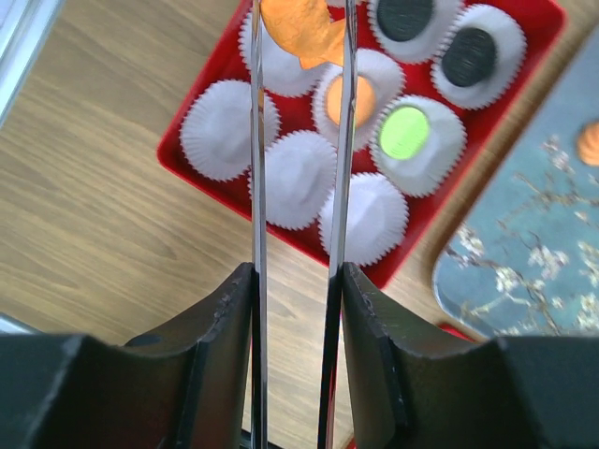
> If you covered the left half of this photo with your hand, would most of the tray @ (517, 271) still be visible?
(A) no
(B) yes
B
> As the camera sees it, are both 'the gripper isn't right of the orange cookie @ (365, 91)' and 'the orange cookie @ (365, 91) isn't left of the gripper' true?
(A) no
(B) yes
B
